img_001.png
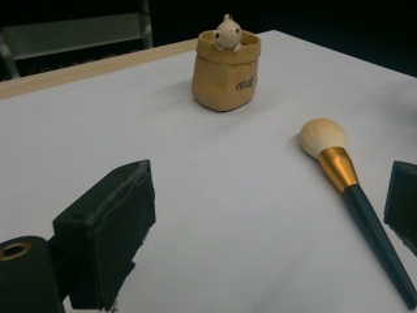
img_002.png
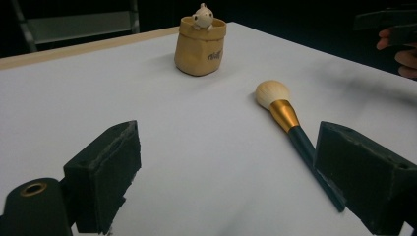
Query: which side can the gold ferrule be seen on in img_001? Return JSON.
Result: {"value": "right"}
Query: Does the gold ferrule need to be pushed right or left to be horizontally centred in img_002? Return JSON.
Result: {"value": "left"}
